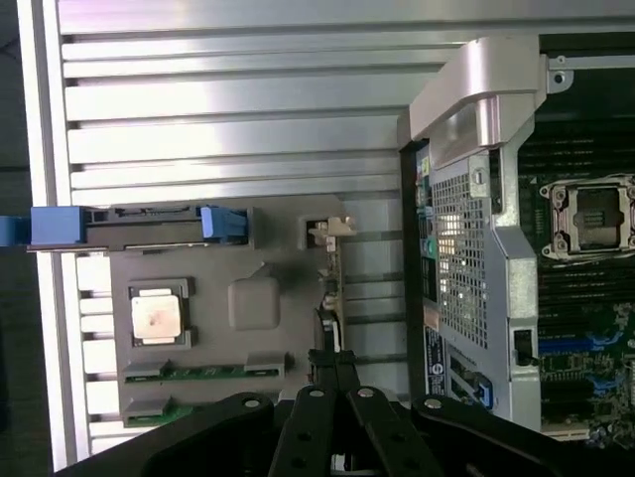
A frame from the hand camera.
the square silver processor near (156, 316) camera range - 350 mm
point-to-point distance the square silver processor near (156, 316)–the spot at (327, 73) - 277 mm
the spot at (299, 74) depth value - 371 mm
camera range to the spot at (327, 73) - 372 mm
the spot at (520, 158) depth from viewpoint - 357 mm
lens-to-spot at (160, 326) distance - 350 mm
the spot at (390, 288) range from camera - 380 mm
